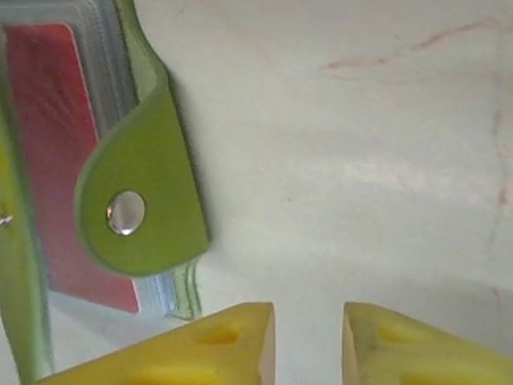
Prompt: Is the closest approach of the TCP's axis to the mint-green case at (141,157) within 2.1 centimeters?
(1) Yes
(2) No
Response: (2) No

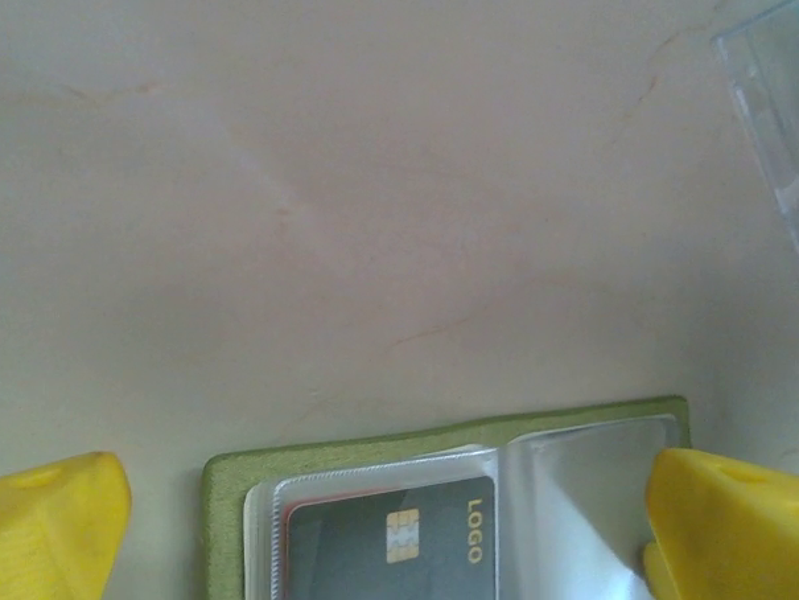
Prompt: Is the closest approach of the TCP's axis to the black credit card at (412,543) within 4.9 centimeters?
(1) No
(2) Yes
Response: (2) Yes

